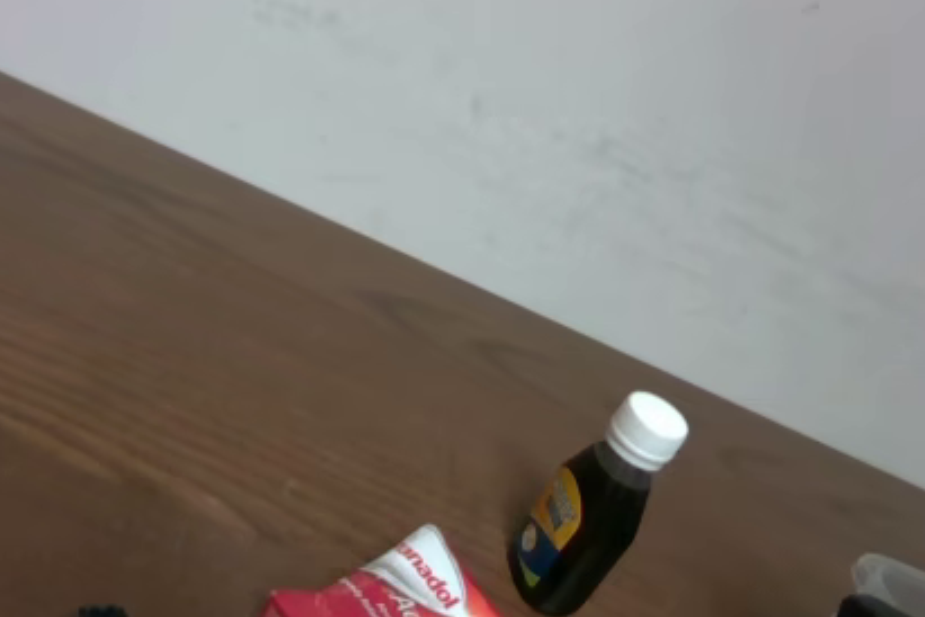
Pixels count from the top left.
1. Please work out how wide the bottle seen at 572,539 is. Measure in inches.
About 1.7 inches, judging by the image.
